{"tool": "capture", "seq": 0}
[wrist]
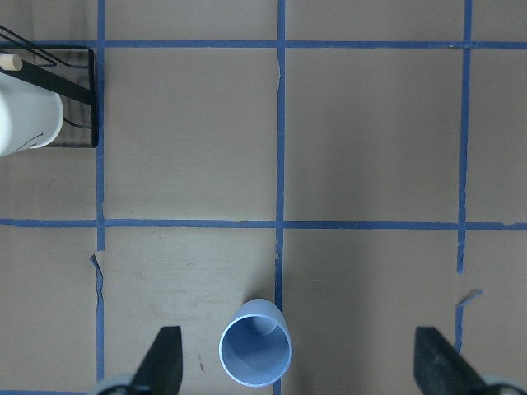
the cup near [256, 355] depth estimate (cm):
46.7
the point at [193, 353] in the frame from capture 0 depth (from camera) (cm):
52.1
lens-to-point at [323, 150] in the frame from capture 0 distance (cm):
50.8
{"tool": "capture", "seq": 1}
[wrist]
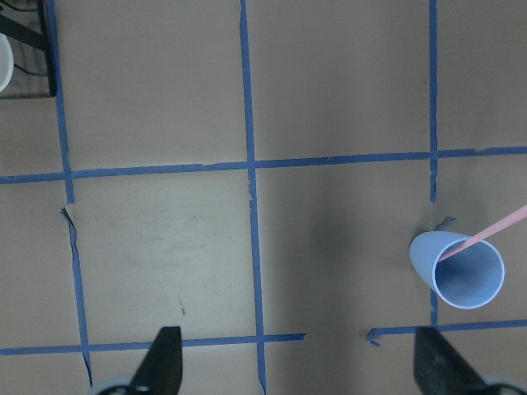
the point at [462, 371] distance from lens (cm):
11.2
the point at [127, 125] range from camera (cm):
49.7
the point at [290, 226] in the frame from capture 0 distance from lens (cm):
51.2
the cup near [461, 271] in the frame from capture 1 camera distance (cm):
47.9
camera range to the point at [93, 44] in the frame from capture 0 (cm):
51.0
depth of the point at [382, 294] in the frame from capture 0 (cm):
51.1
